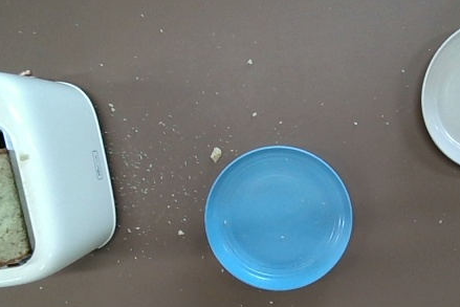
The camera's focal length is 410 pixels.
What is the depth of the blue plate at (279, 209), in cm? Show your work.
Real size ≈ 19.7 cm
Opposite edges: (205, 217), (351, 217)
Apparent size = 351 - 205 = 146 px
Depth = focal length · real size / apparent size = 410 · 19.7 / 146 = 55.3 cm
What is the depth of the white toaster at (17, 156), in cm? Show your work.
Real size ≈ 21.1 cm
Opposite edges: (0, 73), (44, 277)
Apparent size = √((44 - 0)² + (277 - 73)²) = 209 px
Depth = focal length · real size / apparent size = 410 · 21.1 / 209 = 41.4 cm
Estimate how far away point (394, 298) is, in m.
0.58
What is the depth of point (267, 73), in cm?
54.3
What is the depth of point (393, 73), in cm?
53.9
